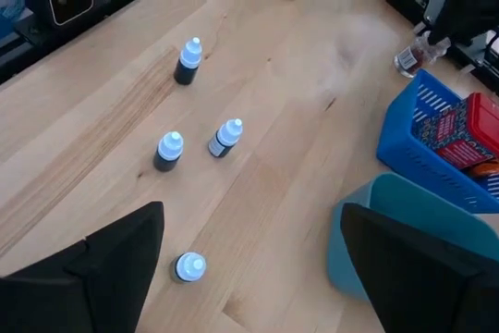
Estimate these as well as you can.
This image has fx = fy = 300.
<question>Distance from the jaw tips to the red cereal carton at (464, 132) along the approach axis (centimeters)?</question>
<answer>18.2 centimeters.</answer>
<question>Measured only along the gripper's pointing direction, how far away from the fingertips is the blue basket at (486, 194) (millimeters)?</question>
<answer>167 millimeters.</answer>
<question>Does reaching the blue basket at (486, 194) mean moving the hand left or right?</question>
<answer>Right.</answer>
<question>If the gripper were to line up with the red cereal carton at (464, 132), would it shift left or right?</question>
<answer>Right.</answer>
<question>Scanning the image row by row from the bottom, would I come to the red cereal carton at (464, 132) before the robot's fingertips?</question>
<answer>No.</answer>
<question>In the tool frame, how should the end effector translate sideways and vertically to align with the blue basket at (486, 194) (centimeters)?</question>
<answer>24.3 centimeters to the right, 7.4 centimeters down.</answer>
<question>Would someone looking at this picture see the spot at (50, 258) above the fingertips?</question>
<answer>No.</answer>
